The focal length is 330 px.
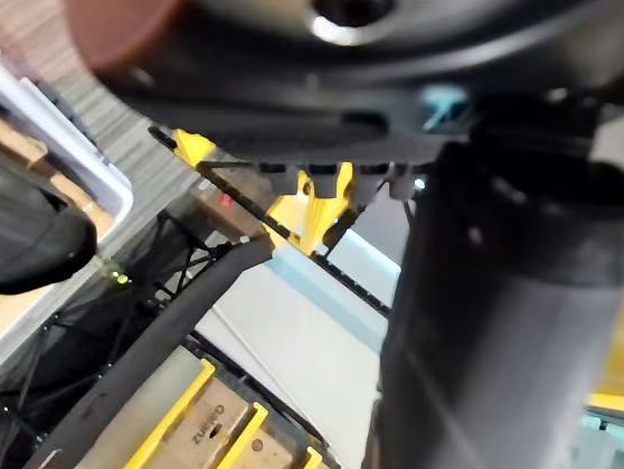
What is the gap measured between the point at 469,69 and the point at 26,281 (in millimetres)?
508

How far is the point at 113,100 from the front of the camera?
1.08 meters

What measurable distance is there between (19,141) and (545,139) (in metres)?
0.43

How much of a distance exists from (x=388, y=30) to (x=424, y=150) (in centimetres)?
2.5

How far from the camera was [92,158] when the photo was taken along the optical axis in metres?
0.45

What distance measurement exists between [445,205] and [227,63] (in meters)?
0.04

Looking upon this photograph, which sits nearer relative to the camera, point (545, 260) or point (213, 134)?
point (545, 260)

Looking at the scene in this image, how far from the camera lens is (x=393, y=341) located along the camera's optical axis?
6.3 centimetres

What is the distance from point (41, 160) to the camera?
37.6 centimetres

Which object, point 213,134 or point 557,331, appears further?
point 213,134

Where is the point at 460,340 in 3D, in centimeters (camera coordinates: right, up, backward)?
(2.2, -1.6, -4.9)

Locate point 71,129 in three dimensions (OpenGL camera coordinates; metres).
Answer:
(-0.285, 0.123, -0.423)

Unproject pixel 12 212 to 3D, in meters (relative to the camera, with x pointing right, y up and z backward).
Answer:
(-0.283, 0.020, -0.334)

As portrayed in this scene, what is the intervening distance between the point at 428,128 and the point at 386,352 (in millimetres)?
43

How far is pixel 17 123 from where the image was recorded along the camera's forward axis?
0.33 metres

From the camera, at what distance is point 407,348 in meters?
0.06

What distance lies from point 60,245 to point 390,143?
0.47 metres

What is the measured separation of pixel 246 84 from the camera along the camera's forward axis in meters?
0.05

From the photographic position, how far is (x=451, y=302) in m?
0.05

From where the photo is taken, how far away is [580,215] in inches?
1.52

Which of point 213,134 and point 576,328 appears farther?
point 213,134
